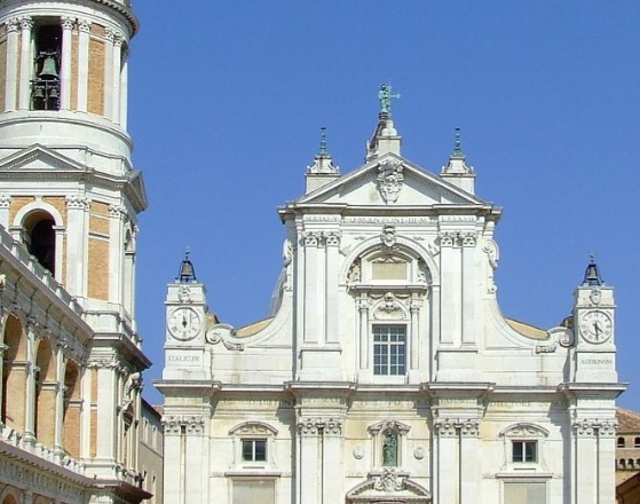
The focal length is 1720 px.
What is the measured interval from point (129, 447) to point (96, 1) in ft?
64.3

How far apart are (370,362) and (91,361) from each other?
38.2ft

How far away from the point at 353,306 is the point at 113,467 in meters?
12.0

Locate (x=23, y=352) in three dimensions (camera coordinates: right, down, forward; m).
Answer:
(-10.22, 3.45, 59.84)

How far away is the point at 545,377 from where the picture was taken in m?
72.3

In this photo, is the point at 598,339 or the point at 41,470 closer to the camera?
the point at 41,470

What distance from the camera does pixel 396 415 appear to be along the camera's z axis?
72.1 metres

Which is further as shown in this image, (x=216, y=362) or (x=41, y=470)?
(x=216, y=362)

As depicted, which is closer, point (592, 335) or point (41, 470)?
point (41, 470)

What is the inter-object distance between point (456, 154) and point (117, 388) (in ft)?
58.3

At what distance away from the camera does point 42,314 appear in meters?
62.3

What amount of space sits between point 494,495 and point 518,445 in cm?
239

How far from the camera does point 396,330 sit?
240ft

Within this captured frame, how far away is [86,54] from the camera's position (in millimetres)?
71757

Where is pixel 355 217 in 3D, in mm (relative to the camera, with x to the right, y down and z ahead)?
(1508, -1484, 73222)

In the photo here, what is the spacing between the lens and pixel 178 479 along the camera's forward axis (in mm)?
71357

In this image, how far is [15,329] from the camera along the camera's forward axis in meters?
59.4

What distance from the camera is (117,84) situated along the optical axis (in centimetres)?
7369

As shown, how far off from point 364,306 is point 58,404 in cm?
1472

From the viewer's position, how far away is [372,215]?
7308cm

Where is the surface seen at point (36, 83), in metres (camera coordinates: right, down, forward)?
(-11.80, -7.02, 71.90)
